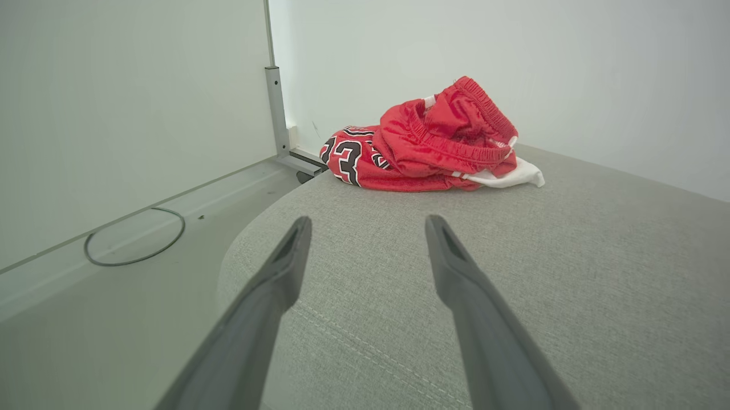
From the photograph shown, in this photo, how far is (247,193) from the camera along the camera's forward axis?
3.550 ft

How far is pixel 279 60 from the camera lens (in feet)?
3.333

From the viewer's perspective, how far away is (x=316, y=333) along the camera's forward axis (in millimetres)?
227

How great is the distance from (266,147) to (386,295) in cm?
98.7

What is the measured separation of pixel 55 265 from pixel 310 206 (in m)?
0.791

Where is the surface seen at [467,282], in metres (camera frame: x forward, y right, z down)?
(0.080, 0.029, 0.018)

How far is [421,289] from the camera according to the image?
0.802ft

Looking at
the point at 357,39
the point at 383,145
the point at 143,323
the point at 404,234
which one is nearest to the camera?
the point at 404,234

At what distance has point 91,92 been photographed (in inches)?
23.56

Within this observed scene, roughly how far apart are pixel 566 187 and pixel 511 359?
0.394m

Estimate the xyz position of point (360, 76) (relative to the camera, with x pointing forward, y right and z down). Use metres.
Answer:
(0.864, -0.016, -0.447)

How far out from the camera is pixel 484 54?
65.9 centimetres

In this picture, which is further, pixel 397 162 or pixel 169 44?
pixel 169 44

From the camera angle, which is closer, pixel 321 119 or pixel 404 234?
pixel 404 234

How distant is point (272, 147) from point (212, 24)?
434mm

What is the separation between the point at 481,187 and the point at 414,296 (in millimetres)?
193

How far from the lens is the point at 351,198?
350 millimetres

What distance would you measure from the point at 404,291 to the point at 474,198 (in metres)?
0.163

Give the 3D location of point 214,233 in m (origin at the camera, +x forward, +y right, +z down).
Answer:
(0.860, -0.470, 0.045)

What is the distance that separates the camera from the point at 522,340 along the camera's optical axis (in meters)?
0.064

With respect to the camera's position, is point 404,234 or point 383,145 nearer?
point 404,234

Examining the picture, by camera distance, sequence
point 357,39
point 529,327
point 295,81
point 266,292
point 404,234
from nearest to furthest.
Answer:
point 266,292, point 529,327, point 404,234, point 357,39, point 295,81

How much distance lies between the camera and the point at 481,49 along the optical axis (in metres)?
0.660
